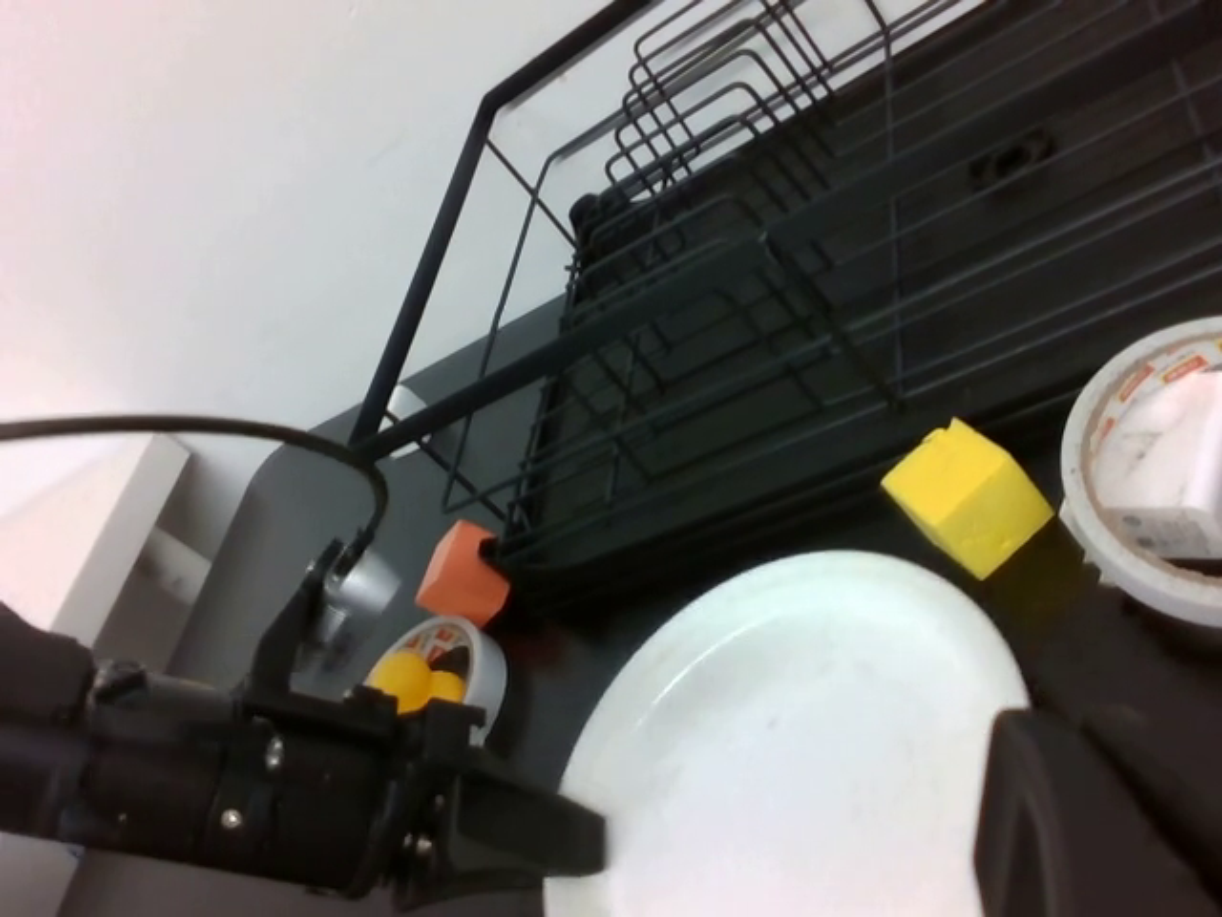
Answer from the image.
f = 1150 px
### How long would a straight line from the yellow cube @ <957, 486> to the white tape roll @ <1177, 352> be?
Approximately 8.0 cm.

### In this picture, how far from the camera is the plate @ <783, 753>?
Approximately 41.0 cm.

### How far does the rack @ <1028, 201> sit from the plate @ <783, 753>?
Approximately 26.4 cm.

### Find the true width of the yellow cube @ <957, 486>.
Approximately 4.9 cm.

